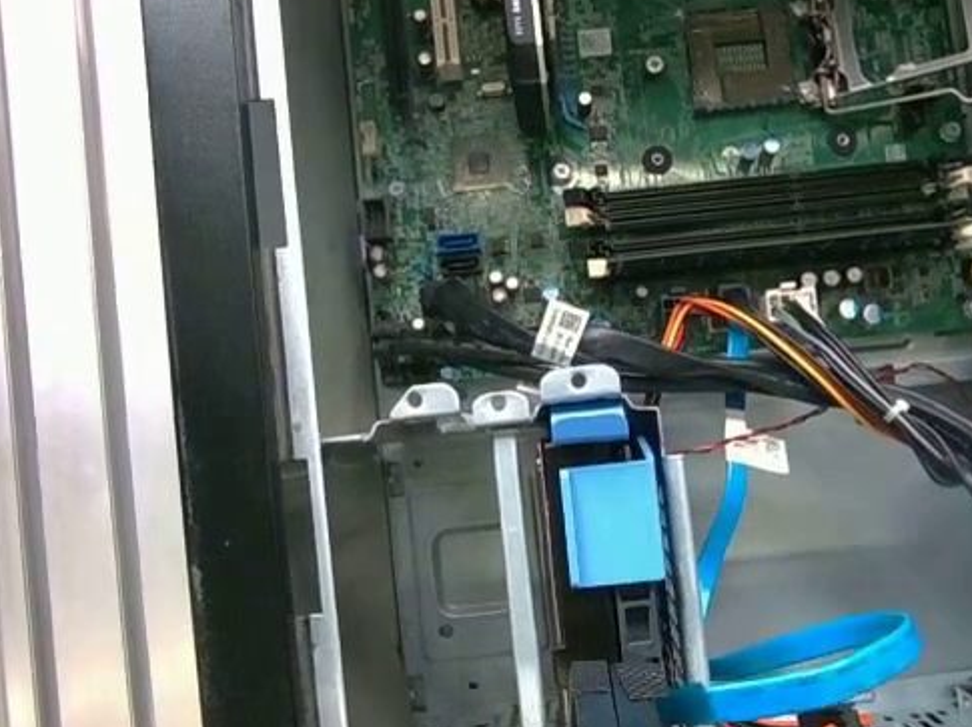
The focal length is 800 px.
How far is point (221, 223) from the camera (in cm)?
15.9
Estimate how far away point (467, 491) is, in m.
0.327
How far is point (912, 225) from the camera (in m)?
0.284
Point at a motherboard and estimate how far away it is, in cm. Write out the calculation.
Position in the image: (598, 85)
Edge pixels: (355, 123), (962, 123)
Size in pixels = 962 − 355 = 607 px
Real size ≈ 24.2 cm
Depth = focal length × real size ÷ size in pixels = 800 × 24.2 ÷ 607 = 31.9 cm
